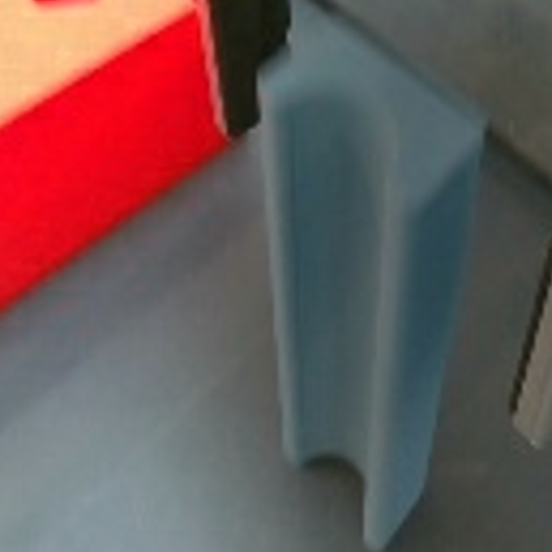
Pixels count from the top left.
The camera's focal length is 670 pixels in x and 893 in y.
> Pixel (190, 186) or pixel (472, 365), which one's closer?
Pixel (472, 365).
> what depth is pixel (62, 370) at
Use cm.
22.5 cm.
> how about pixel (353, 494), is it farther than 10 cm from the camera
Yes.
